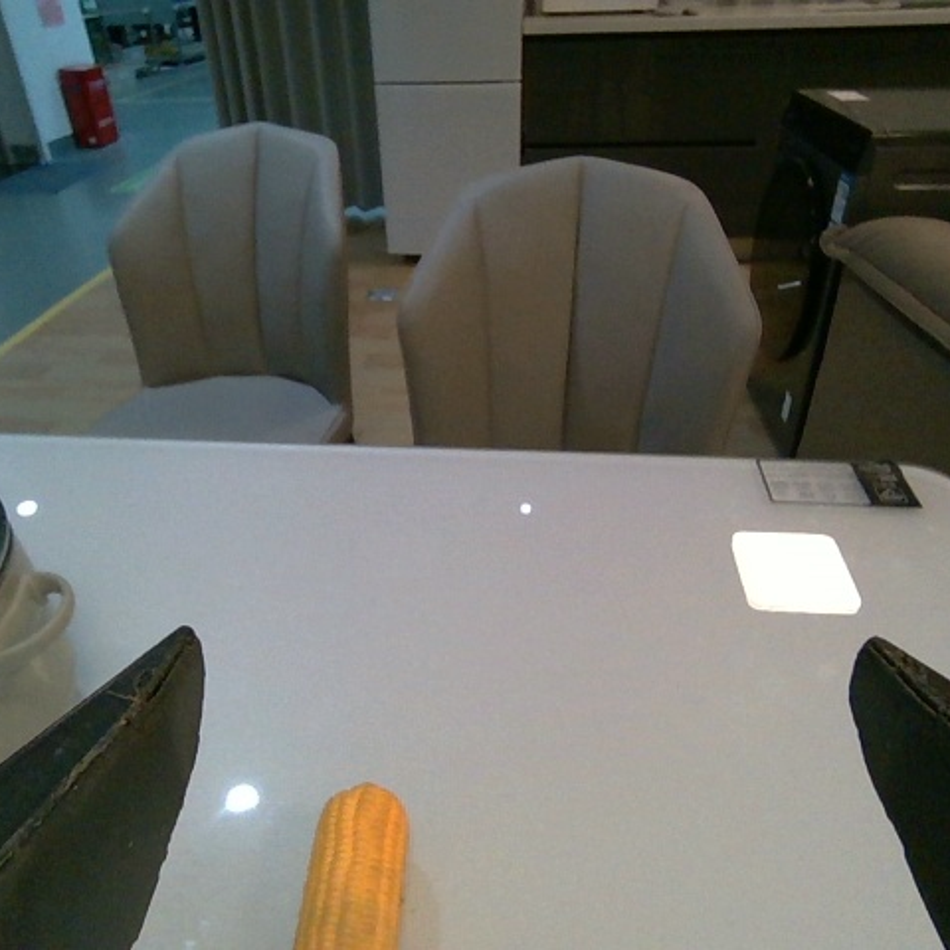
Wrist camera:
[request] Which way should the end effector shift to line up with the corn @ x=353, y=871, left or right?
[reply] left
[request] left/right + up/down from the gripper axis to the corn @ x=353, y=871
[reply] left: 6.0 centimeters / down: 27.8 centimeters
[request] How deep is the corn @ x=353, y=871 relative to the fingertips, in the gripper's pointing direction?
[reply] 15.5 centimeters
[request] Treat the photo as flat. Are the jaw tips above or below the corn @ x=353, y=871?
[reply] above
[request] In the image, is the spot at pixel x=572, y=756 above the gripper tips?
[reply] no
